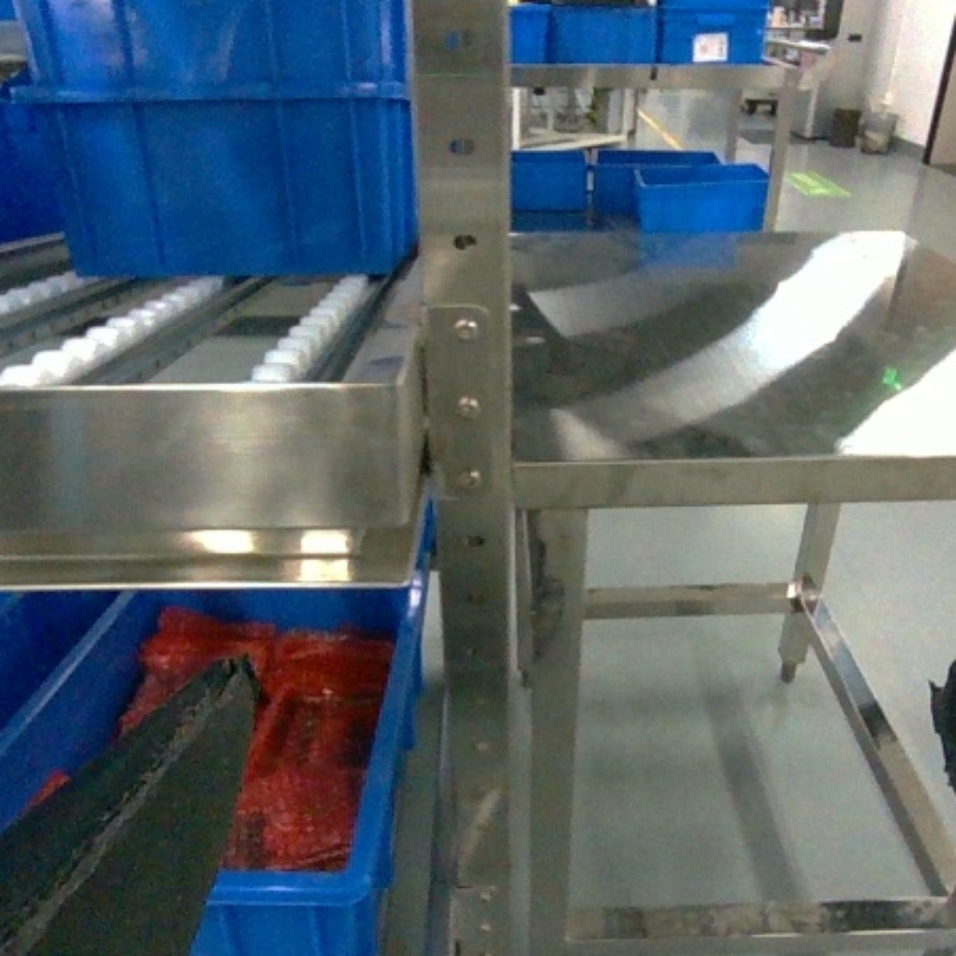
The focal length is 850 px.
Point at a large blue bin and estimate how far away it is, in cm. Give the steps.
Pixel: (321, 162)
Opposite edges: (216, 98), (218, 274)
Span in pixels = sqrt((218 - 216)**2 + (274 - 98)**2) = 176 px
Actual span ~ 15.5 cm
Distance from the camera = focal length * actual span / span in pixels = 850 * 15.5 / 176 = 74.9 cm
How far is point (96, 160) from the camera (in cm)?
77.3
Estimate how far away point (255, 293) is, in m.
0.844
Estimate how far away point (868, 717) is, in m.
1.162
